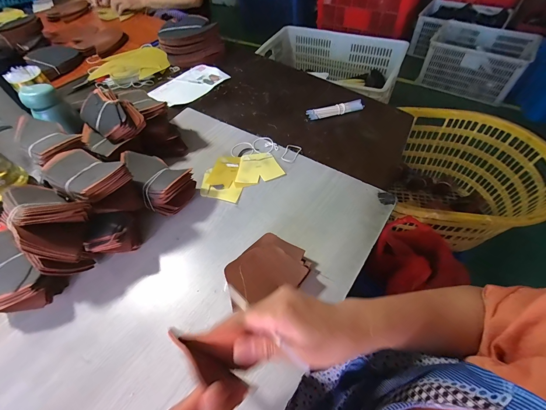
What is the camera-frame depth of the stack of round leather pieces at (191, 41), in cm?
85.6
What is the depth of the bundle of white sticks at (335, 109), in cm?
64.2
